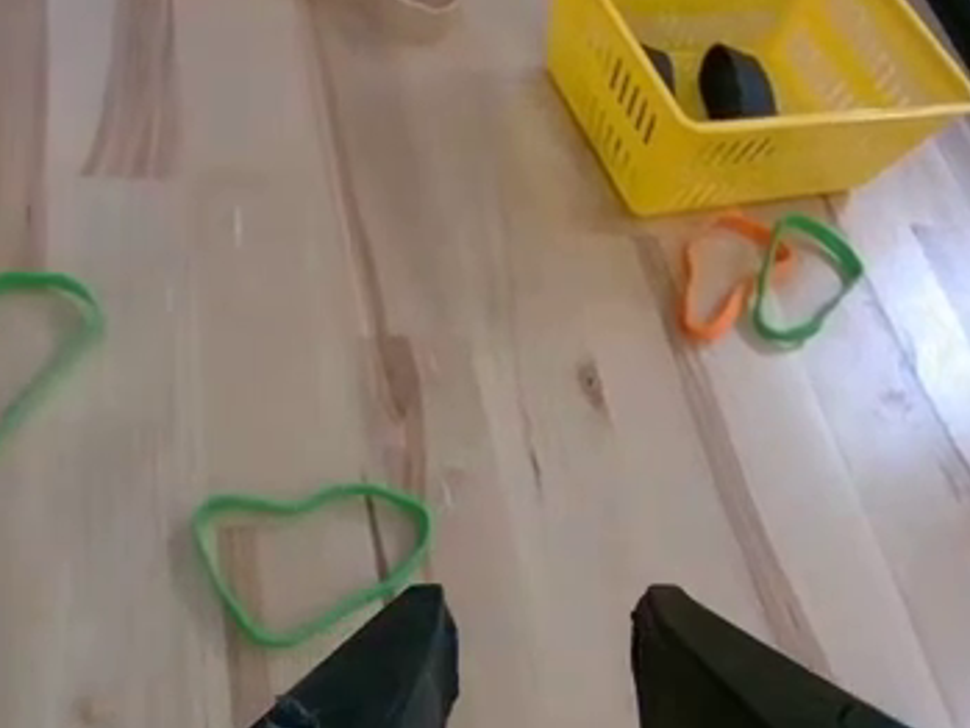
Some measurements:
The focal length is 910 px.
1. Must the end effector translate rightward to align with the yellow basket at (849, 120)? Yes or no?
yes
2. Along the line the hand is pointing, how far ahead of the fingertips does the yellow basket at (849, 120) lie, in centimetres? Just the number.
25.7
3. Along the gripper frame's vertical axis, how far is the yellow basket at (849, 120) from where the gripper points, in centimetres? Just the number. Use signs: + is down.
-6.2
